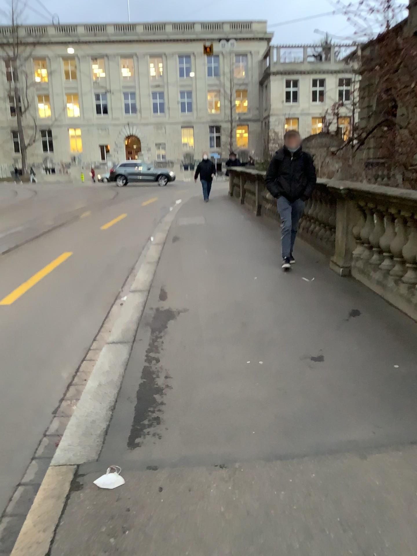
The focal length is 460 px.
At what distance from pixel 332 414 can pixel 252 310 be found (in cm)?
178

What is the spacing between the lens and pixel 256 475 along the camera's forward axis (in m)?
2.19

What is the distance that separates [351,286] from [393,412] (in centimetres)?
239

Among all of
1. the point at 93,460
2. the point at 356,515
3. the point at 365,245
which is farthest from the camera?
the point at 365,245

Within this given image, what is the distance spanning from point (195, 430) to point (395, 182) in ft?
9.14

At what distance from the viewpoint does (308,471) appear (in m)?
2.19

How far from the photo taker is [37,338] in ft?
14.1

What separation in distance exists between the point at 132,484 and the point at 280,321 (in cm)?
219

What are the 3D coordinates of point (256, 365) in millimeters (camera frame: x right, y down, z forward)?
(349, 667, 3295)

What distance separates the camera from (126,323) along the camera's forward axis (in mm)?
4297

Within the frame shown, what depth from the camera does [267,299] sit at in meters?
4.56

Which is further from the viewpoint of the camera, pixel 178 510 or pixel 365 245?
pixel 365 245

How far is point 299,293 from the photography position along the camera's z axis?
4.68 m

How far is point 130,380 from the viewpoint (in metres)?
3.19

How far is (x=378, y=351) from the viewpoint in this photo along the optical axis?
3.38m

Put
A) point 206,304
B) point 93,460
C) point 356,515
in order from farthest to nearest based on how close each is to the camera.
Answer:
point 206,304 → point 93,460 → point 356,515

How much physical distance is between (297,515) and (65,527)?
0.97 m

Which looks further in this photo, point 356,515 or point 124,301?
point 124,301

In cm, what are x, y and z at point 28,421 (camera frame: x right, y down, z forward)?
(-114, 95, 293)

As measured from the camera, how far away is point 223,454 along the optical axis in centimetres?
236

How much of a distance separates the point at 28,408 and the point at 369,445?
216 centimetres

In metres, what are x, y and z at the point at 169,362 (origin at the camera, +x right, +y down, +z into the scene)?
(-0.28, 0.67, 3.41)
